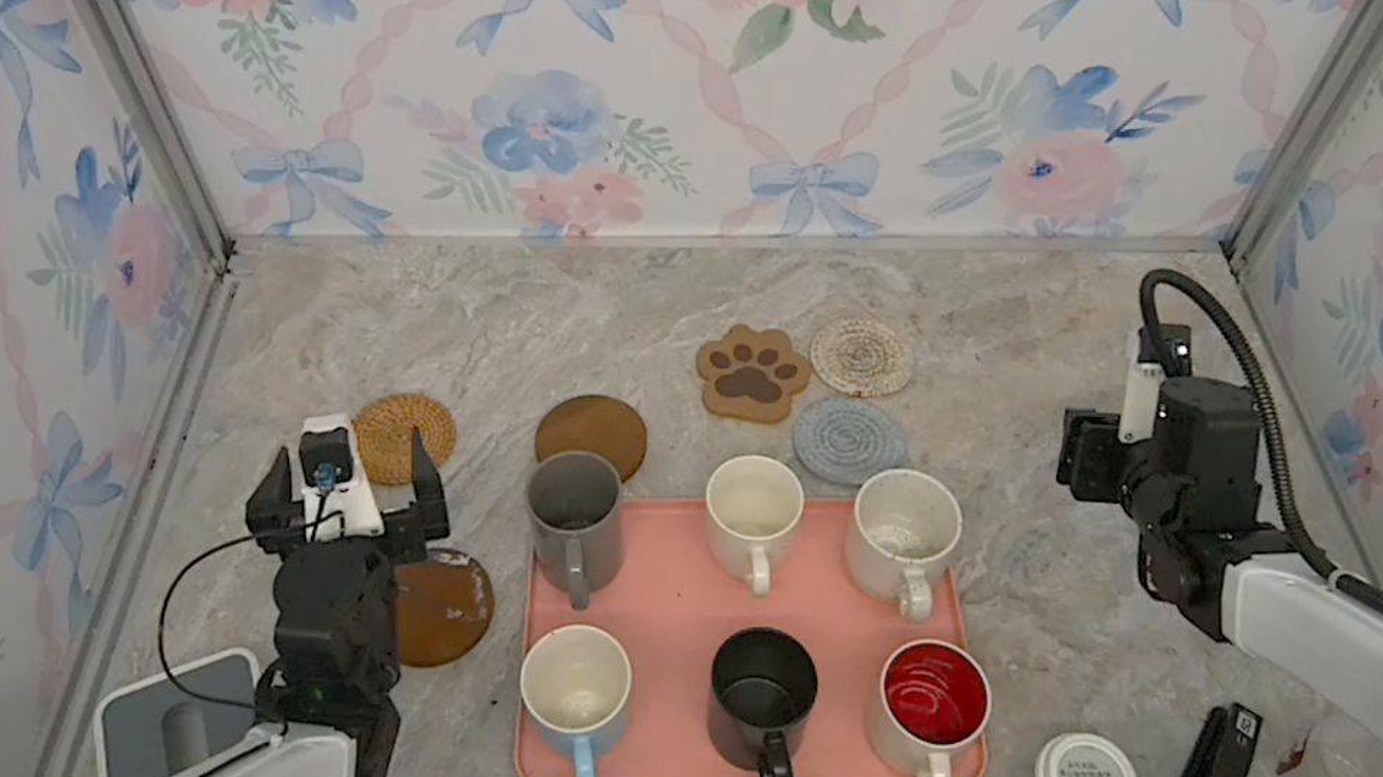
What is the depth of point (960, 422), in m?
1.077
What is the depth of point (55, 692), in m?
0.950
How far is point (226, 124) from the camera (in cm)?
114.1
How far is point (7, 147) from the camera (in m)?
0.895
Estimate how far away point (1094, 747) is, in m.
0.799
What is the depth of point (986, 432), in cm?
107.3
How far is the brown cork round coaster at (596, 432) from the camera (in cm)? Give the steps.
Edge pixels: (543, 422), (649, 441)
Physical size ≈ 10.8 cm
Size in pixels = √((649 − 543)² + (441 − 422)²) = 108 px
Focal length ≈ 1070 px
Distance = focal length × physical size ÷ size in pixels = 1070 × 10.8 ÷ 108 = 107.0 cm
